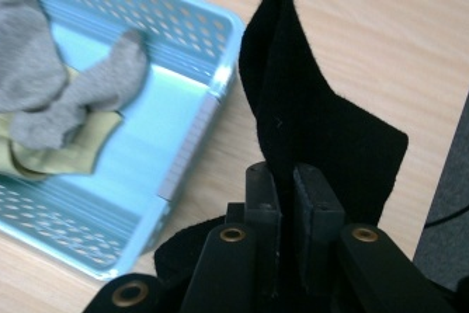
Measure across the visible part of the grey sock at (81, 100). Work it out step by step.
Actual span ≈ 13.5 cm
Edges: (23, 144), (145, 53)
Apparent span = √((145 - 23)² + (144 - 53)²) = 152 px
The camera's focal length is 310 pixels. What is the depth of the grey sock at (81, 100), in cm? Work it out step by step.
Distance from the camera = focal length × actual span / apparent span = 310 × 13.5 / 152 = 27.5 cm
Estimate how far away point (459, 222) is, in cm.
91.2
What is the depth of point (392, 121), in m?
0.29
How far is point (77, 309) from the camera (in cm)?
27.7
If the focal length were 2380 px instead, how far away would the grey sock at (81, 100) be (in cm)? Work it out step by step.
Distance from the camera = focal length × actual span / apparent span = 2380 × 13.5 / 152 = 211.4 cm
